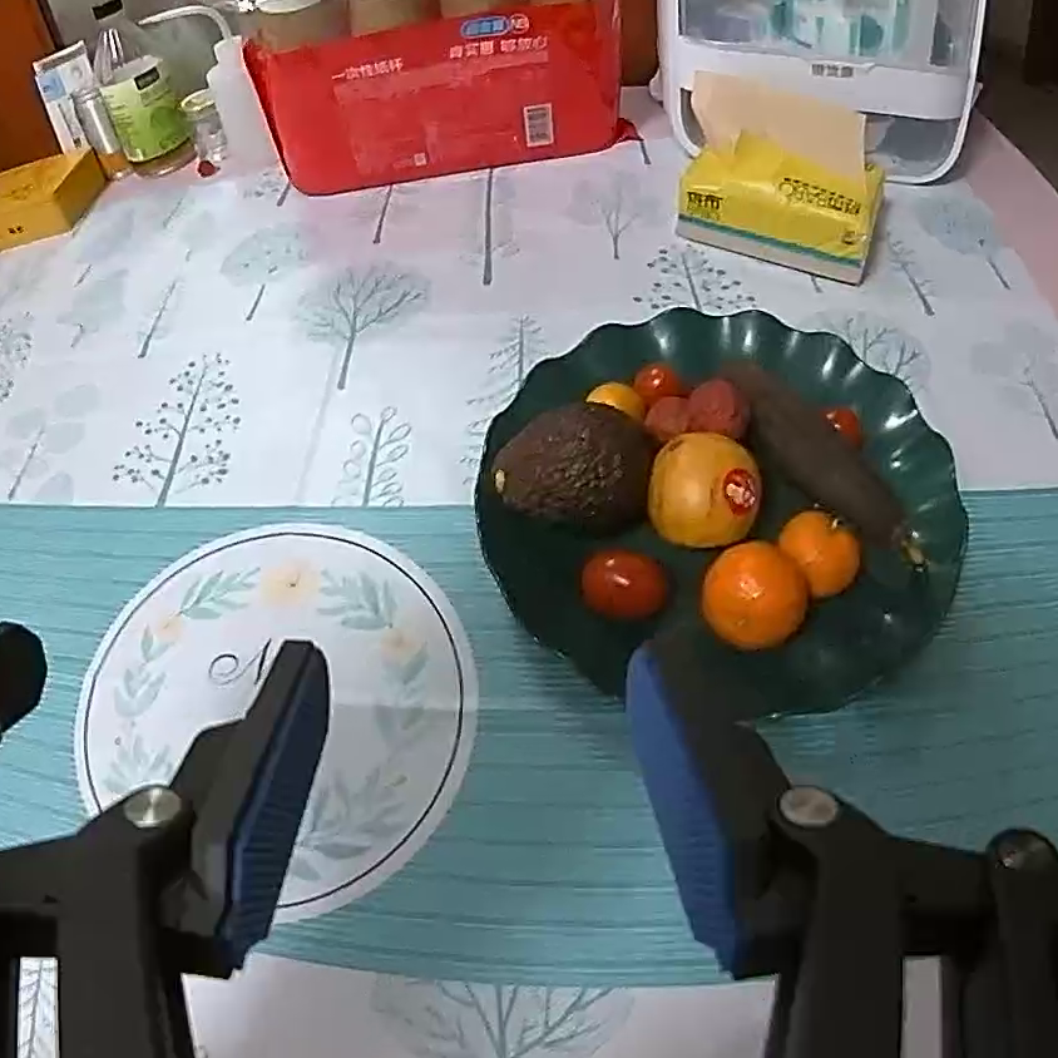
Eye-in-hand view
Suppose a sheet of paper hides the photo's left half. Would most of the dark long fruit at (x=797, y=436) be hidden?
no
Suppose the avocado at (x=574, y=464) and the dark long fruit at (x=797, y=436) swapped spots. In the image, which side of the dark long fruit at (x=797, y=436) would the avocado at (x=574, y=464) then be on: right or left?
right
